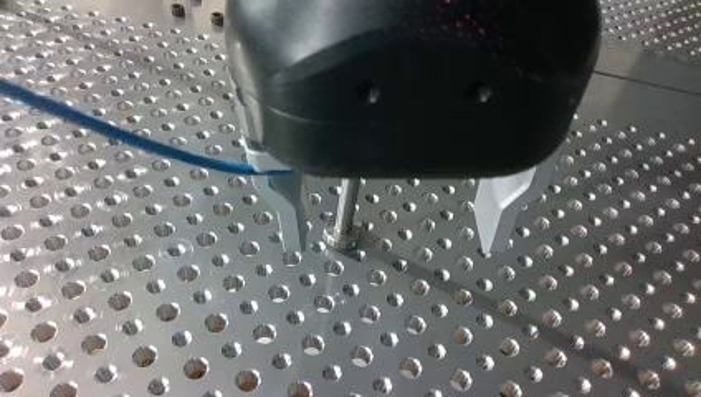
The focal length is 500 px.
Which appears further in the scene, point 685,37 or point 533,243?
point 685,37

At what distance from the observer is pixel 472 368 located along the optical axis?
0.666 feet

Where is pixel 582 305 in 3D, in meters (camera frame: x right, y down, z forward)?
(0.104, 0.044, 0.232)

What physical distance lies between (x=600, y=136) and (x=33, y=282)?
324 millimetres

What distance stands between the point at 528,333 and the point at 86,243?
19.7 centimetres

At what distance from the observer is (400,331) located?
0.211 meters

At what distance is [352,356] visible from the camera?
0.206 metres

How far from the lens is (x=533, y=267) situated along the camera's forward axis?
24.4cm

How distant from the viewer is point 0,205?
0.230 metres

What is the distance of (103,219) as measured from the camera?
9.14 inches

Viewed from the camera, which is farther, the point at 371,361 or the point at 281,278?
the point at 281,278

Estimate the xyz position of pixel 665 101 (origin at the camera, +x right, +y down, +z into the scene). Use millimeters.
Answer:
(227, -79, 369)

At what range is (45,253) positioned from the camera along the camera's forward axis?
0.216m

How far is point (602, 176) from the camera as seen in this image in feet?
0.979

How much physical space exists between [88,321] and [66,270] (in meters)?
0.031

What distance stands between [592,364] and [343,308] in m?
0.107

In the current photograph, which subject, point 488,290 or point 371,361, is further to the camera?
point 488,290
